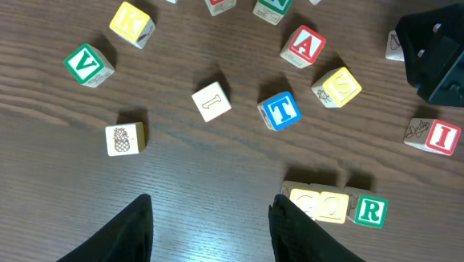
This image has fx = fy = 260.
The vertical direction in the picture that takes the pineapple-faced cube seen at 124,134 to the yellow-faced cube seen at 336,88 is up.
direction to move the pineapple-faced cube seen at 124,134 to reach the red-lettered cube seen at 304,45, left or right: right
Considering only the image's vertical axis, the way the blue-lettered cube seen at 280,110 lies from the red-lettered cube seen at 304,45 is down.
